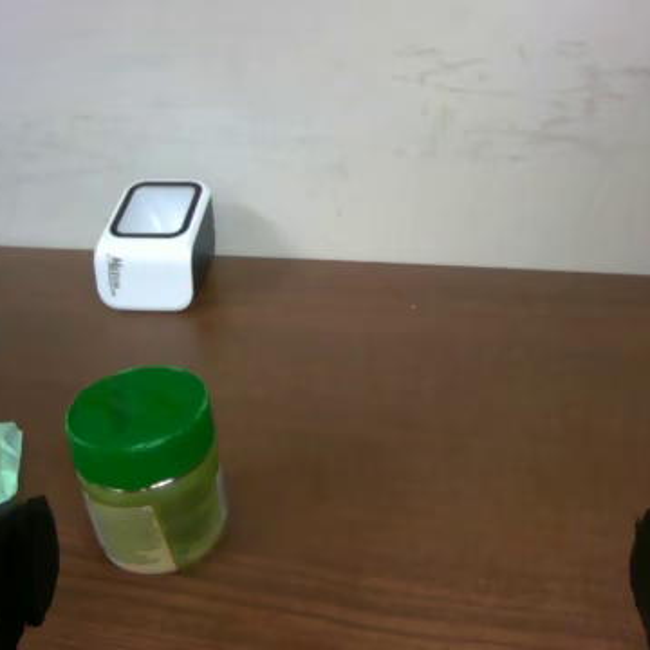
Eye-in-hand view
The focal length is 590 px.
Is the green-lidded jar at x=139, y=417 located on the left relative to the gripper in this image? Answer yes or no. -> yes
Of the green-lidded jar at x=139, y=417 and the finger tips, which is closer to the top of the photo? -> the green-lidded jar at x=139, y=417
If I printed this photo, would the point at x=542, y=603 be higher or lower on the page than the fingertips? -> lower
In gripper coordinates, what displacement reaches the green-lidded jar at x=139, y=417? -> 8.6 cm left; 7.7 cm down; 15.0 cm forward
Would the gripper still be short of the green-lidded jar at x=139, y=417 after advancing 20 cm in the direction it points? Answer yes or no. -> no
